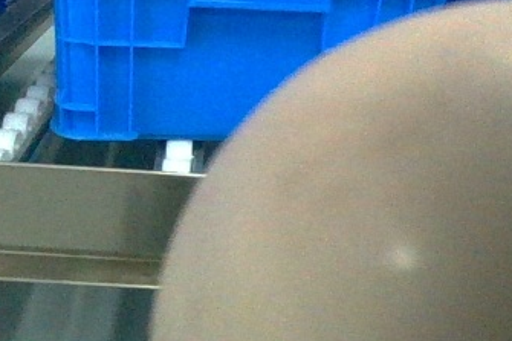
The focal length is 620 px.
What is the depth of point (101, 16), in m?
0.449
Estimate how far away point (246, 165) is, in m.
0.078
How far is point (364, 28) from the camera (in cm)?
50.5
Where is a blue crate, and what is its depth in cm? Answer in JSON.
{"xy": [193, 5], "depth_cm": 43.9}
